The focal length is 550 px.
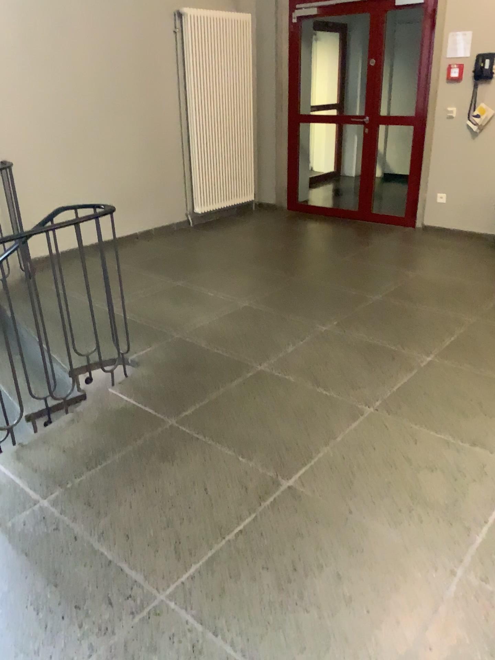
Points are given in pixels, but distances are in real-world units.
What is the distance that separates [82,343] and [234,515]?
170 cm

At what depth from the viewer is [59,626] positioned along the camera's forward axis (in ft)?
5.38

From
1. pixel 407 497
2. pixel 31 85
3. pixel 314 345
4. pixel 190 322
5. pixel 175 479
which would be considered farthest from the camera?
pixel 31 85

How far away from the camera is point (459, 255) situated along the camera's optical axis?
4.95 metres

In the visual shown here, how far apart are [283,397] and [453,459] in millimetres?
858

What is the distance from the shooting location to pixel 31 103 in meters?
4.54

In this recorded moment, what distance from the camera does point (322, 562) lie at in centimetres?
183

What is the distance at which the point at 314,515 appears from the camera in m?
2.03

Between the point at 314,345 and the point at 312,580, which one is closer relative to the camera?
the point at 312,580

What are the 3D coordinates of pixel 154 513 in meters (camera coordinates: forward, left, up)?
(2.06, 0.34, -0.71)

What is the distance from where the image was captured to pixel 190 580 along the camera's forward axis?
1779mm

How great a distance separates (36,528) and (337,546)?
1.09m

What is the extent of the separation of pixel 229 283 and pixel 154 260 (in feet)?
3.13

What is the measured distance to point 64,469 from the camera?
2.31 metres

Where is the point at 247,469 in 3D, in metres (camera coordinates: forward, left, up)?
(2.29, 0.00, -0.61)

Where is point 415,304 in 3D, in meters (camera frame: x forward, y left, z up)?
(3.87, -1.19, 0.13)

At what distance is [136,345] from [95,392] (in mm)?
566

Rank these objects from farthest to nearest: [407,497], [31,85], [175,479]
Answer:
[31,85]
[175,479]
[407,497]

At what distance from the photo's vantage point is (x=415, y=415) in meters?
2.61

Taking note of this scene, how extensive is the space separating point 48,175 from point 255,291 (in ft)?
7.11

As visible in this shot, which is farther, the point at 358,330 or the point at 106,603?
the point at 358,330

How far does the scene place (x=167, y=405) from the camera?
2746 millimetres

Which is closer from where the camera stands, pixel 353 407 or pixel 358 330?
pixel 353 407
